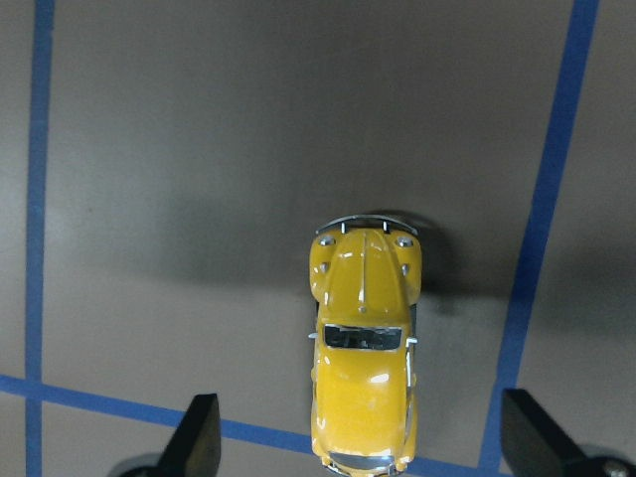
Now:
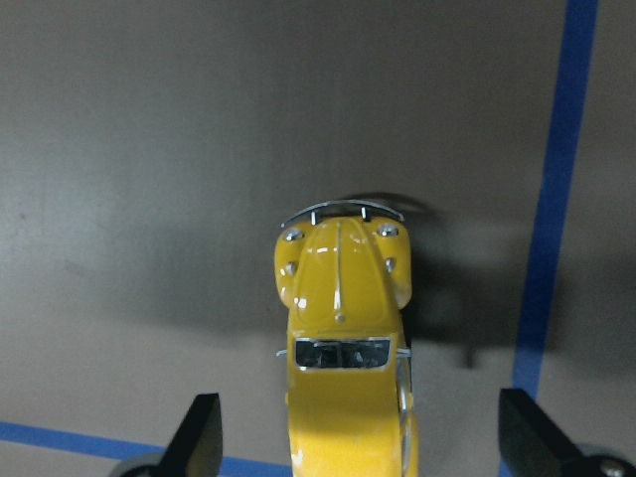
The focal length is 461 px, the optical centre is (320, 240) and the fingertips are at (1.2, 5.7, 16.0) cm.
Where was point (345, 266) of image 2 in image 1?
[368, 269]
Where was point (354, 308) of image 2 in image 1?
[374, 303]
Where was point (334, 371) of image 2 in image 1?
[355, 351]
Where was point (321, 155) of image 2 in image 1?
[352, 176]
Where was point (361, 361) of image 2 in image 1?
[378, 344]
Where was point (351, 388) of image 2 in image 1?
[369, 366]
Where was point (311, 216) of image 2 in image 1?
[341, 226]
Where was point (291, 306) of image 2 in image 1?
[322, 298]
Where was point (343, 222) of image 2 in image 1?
[368, 232]
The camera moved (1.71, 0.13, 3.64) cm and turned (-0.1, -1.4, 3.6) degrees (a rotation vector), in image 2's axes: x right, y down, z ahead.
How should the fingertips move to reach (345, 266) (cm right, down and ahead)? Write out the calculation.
Match in image 1: (368, 269)
Lens distortion: small
Without the rotation = (368, 269) rotated by (0.1, 1.4, -3.6) degrees = (381, 265)
Disparity in x = 381 − 345 = 36 px
Pixels from centre = 381 − 320 = 61 px
Depth = (focal length × move right − pixels from centre × move ahead) ÷ disparity = (461 × 1.71 − 61 × 3.64) ÷ 36 = (788.31 − 222.04) ÷ 36 = 566.27 ÷ 36 = 15.7 cm
Right of the camera = (x − centre x) × depth ÷ focal length = (345 − 320) × 15.7 ÷ 461 = 0.9 cm
Down from the camera = (y − centre y) × depth ÷ focal length = (266 − 240) × 15.7 ÷ 461 = 0.9 cm
Offset = (right, down, depth) − fingertips = (0.9, 0.9, 15.7) − (1.2, 5.7, 16.0) = (-0.3, -4.8, -0.3) cm
If I closed now, would that point be between the fingertips? no
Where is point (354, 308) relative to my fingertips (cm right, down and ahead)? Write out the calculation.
Match in image 1: (374, 303)
Lens distortion: small
Without the rotation = (374, 303) rotated by (0.1, 1.4, -3.6) degrees = (389, 299)
Disparity in x = 389 − 354 = 35 px
Pixels from centre = 389 − 320 = 69 px
Depth = (focal length × move right − pixels from centre × move ahead) ÷ disparity = (461 × 1.71 − 69 × 3.64) ÷ 35 = (788.31 − 251.16) ÷ 35 = 537.15 ÷ 35 = 15.3 cm
Right of the camera = (x − centre x) × depth ÷ focal length = (354 − 320) × 15.3 ÷ 461 = 1.1 cm
Down from the camera = (y − centre y) × depth ÷ focal length = (308 − 240) × 15.3 ÷ 461 = 2.3 cm
Offset = (right, down, depth) − fingertips = (1.1, 2.3, 15.3) − (1.2, 5.7, 16.0) = (-0.1, -3.4, -0.7) cm
If I closed now, would that point be between the fingertips? no
